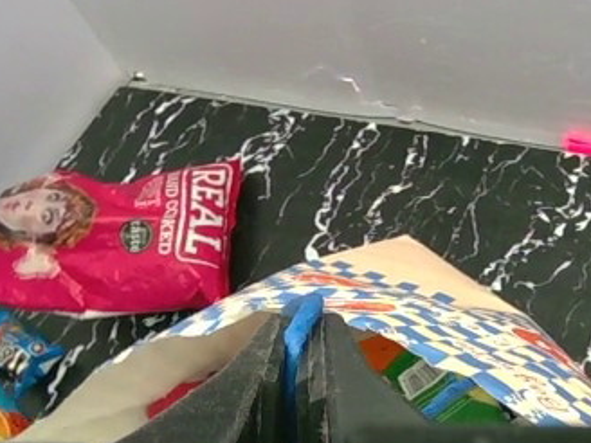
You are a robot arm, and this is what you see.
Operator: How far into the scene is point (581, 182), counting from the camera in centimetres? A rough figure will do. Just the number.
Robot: 62
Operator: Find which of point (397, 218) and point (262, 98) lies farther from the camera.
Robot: point (262, 98)
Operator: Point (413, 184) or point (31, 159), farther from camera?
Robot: point (31, 159)
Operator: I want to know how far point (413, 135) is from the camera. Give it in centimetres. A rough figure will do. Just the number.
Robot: 72
